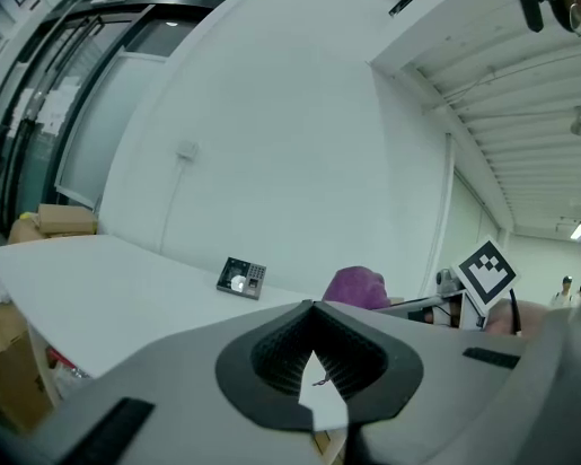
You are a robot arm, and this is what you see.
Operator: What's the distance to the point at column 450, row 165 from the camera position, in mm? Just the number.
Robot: 1167
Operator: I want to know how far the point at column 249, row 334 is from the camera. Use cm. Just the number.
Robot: 7.2
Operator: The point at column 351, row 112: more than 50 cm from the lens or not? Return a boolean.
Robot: True
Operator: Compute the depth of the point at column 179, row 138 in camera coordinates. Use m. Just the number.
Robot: 0.679
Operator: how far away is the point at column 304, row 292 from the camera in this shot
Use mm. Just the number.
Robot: 916
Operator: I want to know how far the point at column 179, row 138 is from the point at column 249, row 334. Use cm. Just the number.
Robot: 93.2
